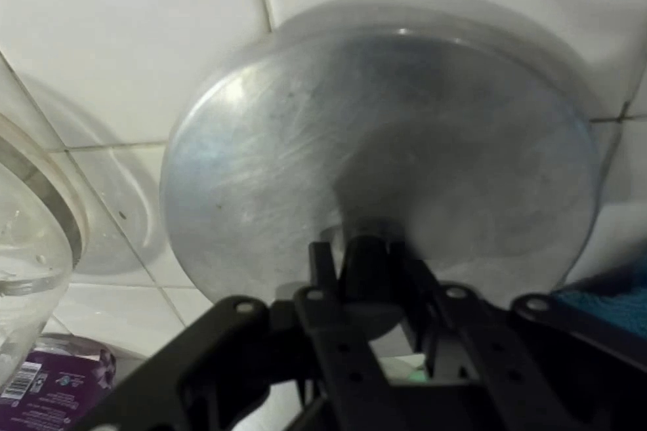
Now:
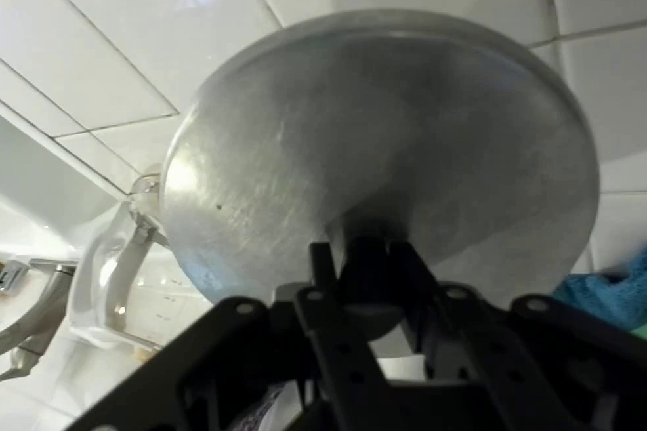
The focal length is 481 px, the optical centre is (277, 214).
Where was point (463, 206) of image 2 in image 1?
moved
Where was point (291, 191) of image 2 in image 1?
moved
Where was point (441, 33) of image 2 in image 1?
moved
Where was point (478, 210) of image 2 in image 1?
moved
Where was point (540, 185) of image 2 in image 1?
moved
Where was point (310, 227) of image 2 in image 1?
moved
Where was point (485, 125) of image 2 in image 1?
moved
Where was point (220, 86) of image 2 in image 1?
moved
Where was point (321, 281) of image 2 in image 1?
on the gripper
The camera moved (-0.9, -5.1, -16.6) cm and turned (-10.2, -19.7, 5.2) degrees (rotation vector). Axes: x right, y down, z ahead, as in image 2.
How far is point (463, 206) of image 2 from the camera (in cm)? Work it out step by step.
In image 1: it moved, so can't triangulate
Estimated depth ≈ 15.8 cm
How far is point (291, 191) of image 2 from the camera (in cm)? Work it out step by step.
In image 1: it moved, so can't triangulate
Estimated depth ≈ 16.6 cm
